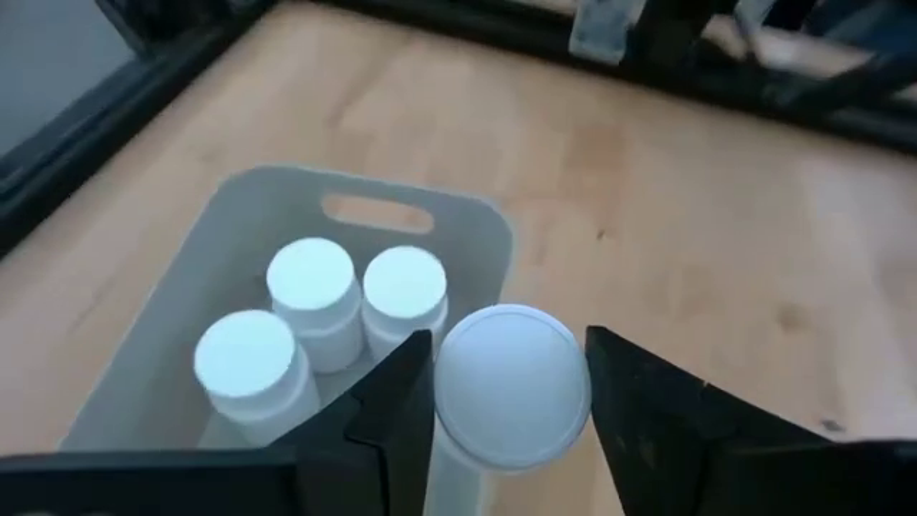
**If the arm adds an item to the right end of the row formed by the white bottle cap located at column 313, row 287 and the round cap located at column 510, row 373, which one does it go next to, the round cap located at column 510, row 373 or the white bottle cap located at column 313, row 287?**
the round cap

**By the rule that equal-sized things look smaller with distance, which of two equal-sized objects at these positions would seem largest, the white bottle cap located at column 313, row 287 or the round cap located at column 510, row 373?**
the round cap

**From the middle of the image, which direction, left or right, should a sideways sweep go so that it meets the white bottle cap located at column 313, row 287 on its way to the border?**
left

